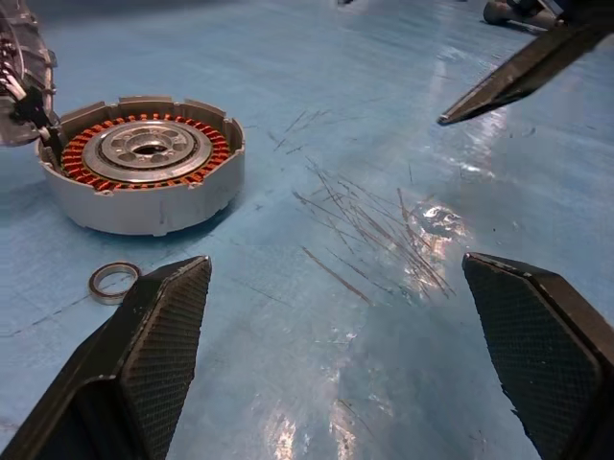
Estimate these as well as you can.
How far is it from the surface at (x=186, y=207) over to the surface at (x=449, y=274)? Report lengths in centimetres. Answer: about 12.8 centimetres
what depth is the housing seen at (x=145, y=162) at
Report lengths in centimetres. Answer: about 17.8 centimetres
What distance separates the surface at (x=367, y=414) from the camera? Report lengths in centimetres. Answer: about 12.7 centimetres
